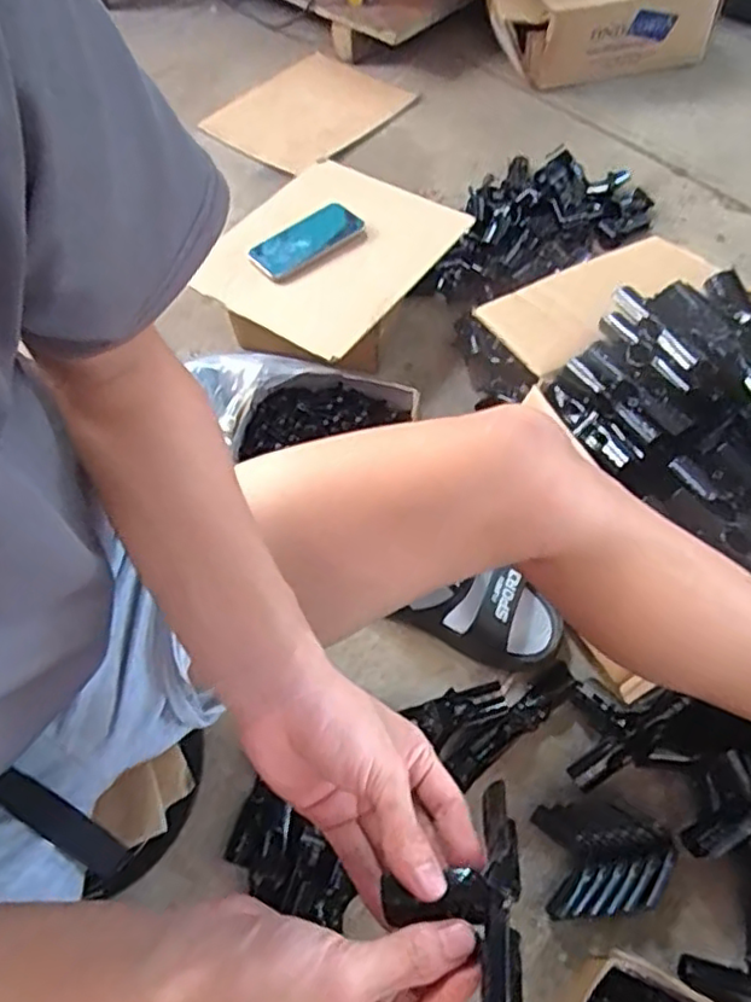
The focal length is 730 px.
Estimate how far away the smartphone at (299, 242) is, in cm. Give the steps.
Opposite edges: (259, 270), (355, 215)
Real span across the view ~ 14.1 cm
Apparent span = sqrt((355 - 259)**2 + (270 - 215)**2) = 111 px
Depth = focal length * real span / apparent span = 730 * 14.1 / 111 = 92.7 cm
